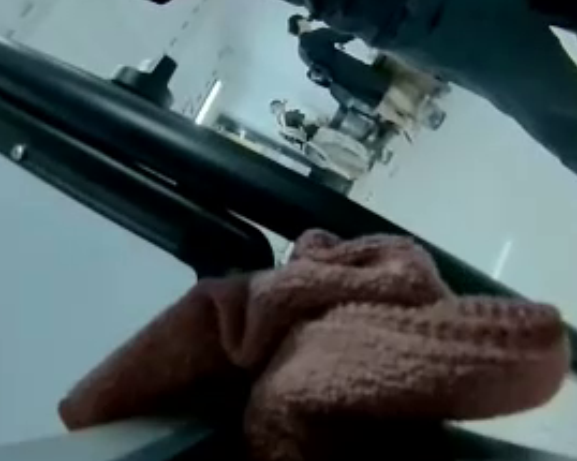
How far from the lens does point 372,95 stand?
3.101m

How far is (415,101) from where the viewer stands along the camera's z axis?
302.3 cm

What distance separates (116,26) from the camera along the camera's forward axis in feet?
7.963

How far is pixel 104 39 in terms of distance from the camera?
7.800 feet

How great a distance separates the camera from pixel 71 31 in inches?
78.65

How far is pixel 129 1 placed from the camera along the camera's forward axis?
2381 millimetres
